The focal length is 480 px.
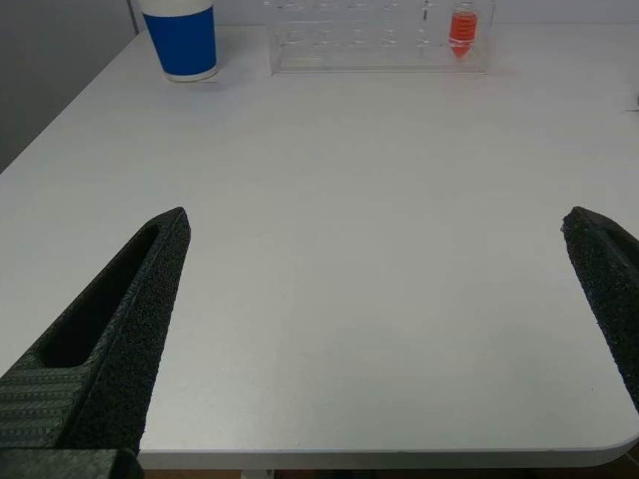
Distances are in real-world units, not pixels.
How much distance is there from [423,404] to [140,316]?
0.558 ft

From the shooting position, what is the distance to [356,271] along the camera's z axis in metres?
0.295

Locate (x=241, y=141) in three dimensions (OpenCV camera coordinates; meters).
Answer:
(-0.069, -0.087, 0.424)

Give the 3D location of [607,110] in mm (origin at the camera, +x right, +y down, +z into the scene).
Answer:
(277, -124, 442)

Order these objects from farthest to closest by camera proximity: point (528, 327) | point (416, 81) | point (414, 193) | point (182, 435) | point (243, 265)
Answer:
1. point (416, 81)
2. point (414, 193)
3. point (243, 265)
4. point (528, 327)
5. point (182, 435)

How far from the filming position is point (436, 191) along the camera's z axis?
0.353 m

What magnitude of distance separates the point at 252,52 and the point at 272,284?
39.9 cm

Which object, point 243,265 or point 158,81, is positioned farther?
point 158,81

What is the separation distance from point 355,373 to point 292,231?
11.9cm

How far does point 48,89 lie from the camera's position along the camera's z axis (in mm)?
793

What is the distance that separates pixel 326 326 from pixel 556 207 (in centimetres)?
19.3

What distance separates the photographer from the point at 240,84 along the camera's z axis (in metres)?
0.518

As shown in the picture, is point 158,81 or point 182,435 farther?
point 158,81

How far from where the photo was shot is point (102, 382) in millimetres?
77

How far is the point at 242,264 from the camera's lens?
30.5 centimetres

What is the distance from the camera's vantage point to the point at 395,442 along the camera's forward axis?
0.213 m

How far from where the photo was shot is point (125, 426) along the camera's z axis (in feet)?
0.279

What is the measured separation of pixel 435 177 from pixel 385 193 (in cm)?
4.5

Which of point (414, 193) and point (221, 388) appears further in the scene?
point (414, 193)

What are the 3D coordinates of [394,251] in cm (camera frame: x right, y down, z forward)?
(4.9, 0.8, 30.8)

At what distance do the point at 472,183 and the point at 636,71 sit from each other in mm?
313

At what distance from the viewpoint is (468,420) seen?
0.219m

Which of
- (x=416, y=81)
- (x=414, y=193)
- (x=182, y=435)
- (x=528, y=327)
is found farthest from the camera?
(x=416, y=81)
